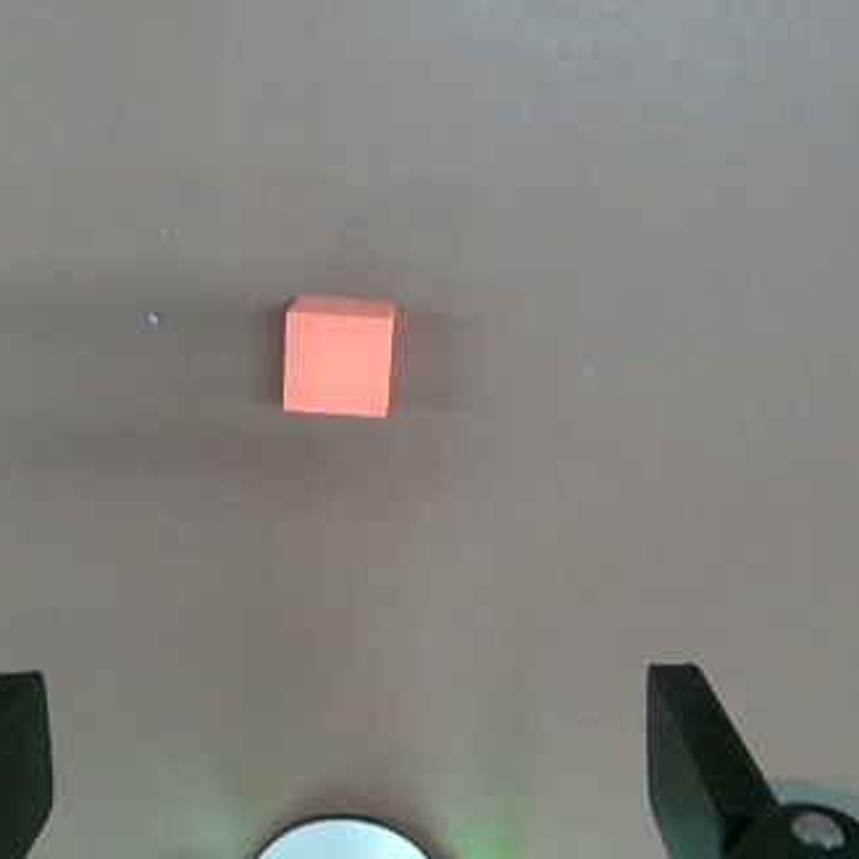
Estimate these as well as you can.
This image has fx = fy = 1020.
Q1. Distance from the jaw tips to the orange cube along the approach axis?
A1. 17.2 in

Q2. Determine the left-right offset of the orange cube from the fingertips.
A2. left 1.2 in

